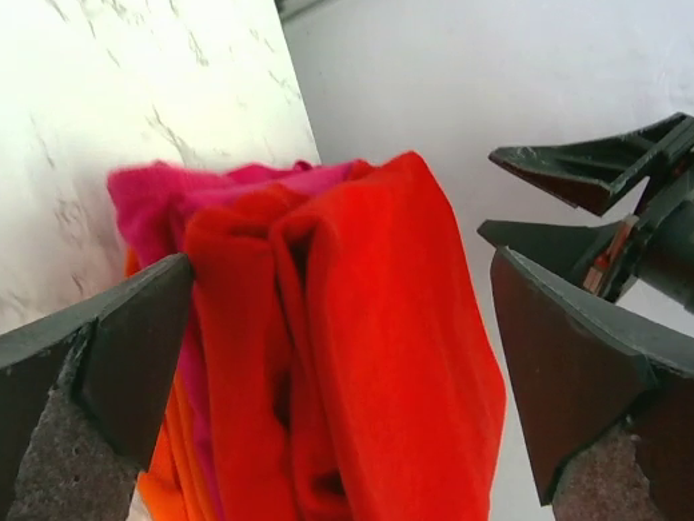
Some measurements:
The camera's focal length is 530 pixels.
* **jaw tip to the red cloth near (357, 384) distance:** 56 millimeters
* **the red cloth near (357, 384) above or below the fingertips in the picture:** below
